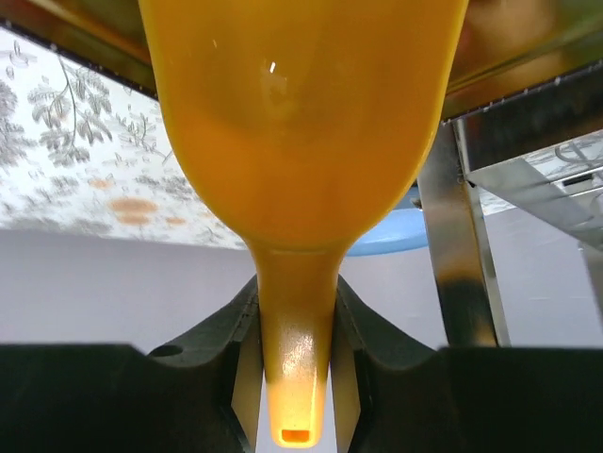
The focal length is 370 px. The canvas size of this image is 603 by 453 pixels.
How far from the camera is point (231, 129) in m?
0.077

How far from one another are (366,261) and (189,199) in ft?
1.216

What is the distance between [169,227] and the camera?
1.273ft

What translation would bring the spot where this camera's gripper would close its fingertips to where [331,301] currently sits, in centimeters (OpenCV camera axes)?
(0.9, 0.0, -4.8)

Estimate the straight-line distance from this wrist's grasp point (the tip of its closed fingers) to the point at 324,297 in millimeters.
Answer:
50

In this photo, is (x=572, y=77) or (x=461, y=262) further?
(x=461, y=262)

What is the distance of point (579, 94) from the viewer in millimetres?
105

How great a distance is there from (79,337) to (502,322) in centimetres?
42.0

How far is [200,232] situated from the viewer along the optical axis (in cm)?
41.4

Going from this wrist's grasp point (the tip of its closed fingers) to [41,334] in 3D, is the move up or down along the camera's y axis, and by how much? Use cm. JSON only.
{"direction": "down", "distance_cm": 8.8}

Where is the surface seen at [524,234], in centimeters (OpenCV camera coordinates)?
(28.1, 0.5, 46.4)

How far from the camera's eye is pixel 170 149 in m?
0.226

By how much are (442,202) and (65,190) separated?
10.39 inches

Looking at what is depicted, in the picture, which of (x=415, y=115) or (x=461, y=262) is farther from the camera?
(x=461, y=262)

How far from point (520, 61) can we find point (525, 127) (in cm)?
2.0

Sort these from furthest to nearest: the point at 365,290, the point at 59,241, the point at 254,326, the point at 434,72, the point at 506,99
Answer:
the point at 365,290 > the point at 59,241 > the point at 506,99 > the point at 254,326 > the point at 434,72

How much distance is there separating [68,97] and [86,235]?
0.951ft

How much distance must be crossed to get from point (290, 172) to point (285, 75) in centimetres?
2.0

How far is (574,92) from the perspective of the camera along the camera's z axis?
4.16 inches

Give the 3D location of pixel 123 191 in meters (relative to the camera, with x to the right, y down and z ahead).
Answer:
(-0.136, -0.030, 0.282)

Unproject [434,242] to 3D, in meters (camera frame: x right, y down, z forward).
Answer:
(0.051, 0.004, 0.142)

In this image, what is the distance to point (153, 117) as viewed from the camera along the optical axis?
191 mm

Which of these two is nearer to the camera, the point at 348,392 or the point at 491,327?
the point at 348,392

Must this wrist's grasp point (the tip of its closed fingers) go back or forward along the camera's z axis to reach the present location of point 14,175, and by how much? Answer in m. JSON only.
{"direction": "forward", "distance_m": 0.092}

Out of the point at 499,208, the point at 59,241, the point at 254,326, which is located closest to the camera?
the point at 254,326

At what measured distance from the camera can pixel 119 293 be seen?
1.423 feet

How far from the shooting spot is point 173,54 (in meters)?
0.071
